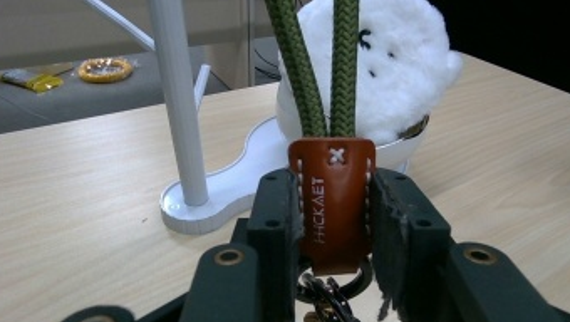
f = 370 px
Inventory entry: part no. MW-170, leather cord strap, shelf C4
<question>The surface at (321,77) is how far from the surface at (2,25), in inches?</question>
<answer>about 56.1 inches</answer>
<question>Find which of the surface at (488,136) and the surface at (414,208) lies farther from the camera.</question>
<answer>the surface at (488,136)</answer>
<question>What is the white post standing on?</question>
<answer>The white post is standing on a white base on the table.</answer>
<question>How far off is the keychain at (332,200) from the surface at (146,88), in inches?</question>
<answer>about 80.1 inches</answer>
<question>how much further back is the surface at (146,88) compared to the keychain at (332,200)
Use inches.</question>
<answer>about 73.1 inches</answer>
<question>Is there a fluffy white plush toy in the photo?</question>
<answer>Yes, there is a fluffy white plush toy.</answer>
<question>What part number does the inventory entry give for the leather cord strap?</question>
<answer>MW-170</answer>
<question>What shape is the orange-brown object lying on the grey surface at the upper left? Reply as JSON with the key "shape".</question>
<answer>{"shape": "ring"}</answer>
